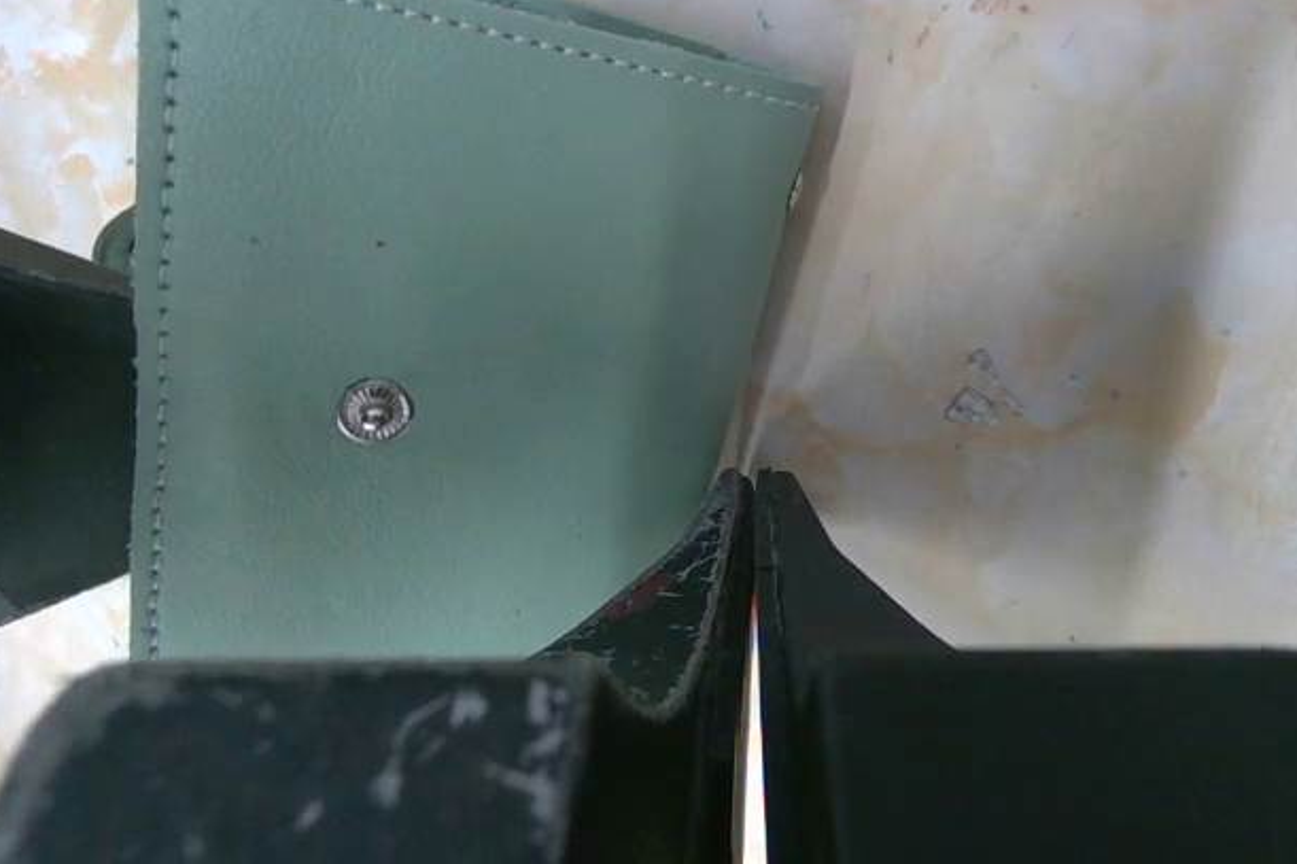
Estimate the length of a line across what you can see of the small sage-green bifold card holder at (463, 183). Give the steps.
Physical span ~ 8.0 cm
Edges: (137, 295), (761, 310)
Span in pixels = sqrt((761 - 137)**2 + (310 - 295)**2) = 624 px
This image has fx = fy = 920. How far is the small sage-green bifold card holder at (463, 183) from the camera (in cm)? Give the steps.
Distance from the camera = focal length * physical span / span in pixels = 920 * 8.0 / 624 = 11.8 cm
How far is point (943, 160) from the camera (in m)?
0.131
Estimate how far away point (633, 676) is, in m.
0.072
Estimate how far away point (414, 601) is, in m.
0.129
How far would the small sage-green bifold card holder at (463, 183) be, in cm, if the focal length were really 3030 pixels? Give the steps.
Distance from the camera = focal length * physical span / span in pixels = 3030 * 8.0 / 624 = 38.8 cm
